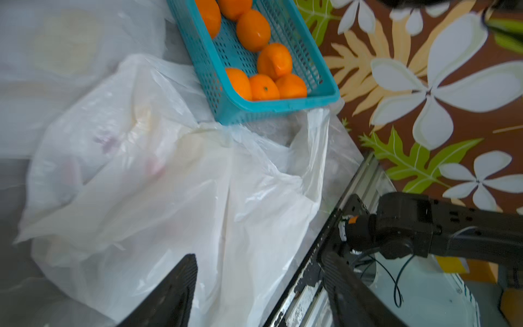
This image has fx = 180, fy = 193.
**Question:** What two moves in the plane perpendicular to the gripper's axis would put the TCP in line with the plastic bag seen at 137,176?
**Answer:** 14.0 cm left / 2.0 cm down.

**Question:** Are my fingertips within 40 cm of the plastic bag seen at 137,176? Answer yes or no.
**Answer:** Yes.

